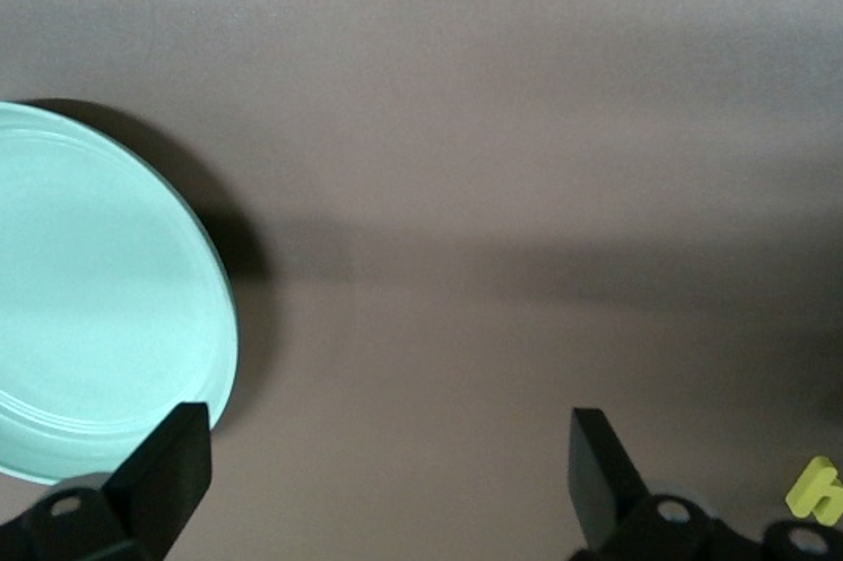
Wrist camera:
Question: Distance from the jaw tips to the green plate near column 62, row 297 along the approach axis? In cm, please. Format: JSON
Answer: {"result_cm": 14.2}

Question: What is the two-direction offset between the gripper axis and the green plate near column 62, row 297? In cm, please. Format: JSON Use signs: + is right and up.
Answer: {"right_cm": -17.6, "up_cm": 0.4}

